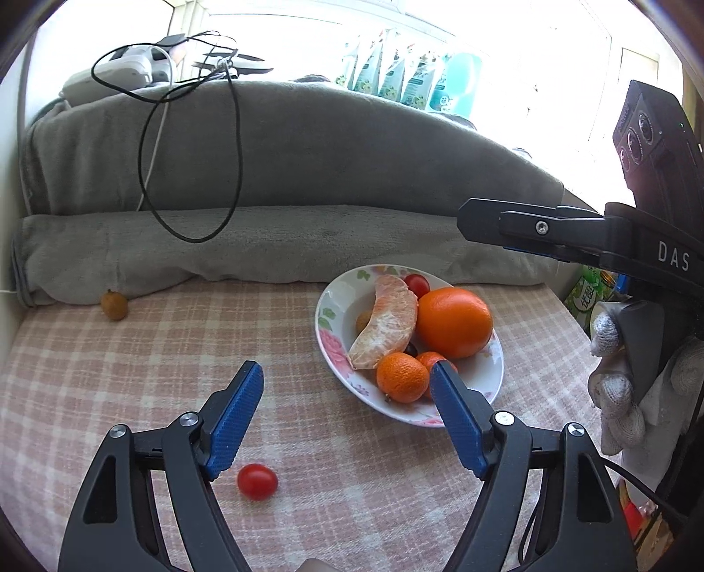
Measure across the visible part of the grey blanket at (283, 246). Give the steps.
Actual size ~ 7.6 cm
Endpoints: (282, 207), (285, 282)
Size in the image = sqrt((285 - 282)**2 + (282 - 207)**2) = 75 px
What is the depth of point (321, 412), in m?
0.189
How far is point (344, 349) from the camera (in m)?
0.211
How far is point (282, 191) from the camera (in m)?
0.260
